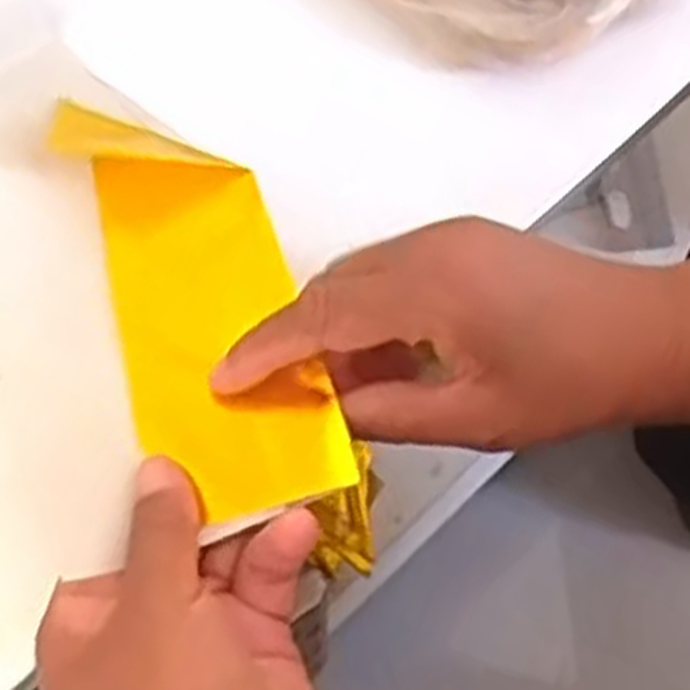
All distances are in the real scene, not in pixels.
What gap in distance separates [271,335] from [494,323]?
0.227 ft

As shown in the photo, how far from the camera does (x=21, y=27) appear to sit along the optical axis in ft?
1.598

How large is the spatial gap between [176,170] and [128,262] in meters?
0.036

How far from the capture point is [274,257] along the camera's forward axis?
0.387 metres

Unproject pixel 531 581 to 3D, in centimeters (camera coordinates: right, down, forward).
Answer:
(18.0, 22.5, 114.0)

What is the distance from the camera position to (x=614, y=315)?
356 millimetres

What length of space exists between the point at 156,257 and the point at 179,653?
0.136m

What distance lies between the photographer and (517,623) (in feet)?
3.790

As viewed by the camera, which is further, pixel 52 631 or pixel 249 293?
pixel 249 293

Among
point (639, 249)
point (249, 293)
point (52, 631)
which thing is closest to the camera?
point (52, 631)

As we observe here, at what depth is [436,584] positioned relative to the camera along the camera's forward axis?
1.145m

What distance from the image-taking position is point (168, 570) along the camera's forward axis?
330mm

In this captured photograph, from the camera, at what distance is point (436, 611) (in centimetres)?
115.3

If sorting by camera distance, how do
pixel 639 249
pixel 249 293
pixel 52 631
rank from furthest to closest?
1. pixel 639 249
2. pixel 249 293
3. pixel 52 631

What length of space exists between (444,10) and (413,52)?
2.3cm

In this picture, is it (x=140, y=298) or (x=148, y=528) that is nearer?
(x=148, y=528)

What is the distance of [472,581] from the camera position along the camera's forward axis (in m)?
1.143

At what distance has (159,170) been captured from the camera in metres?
0.395

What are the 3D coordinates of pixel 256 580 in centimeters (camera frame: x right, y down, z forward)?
(-2.7, 7.0, 35.5)

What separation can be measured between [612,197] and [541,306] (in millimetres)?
471

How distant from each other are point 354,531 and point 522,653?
1.704ft

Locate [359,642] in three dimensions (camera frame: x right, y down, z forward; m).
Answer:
(0.014, 0.287, 1.160)
